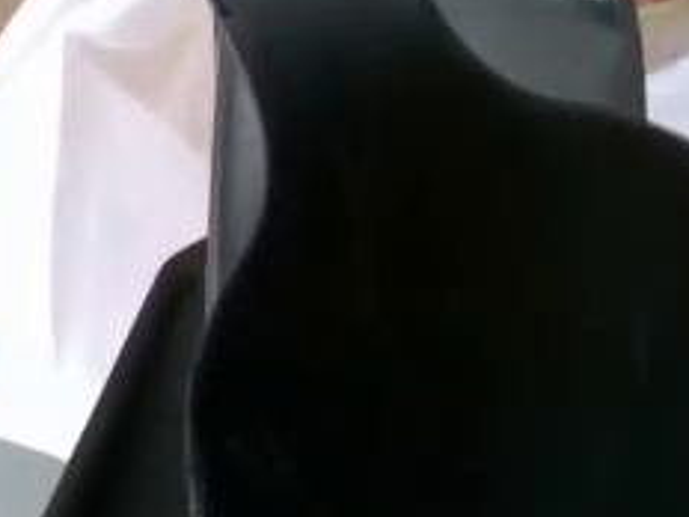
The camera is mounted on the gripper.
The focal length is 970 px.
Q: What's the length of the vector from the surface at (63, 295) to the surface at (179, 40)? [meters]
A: 0.074
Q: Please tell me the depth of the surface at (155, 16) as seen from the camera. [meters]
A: 0.246
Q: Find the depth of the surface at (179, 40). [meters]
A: 0.254
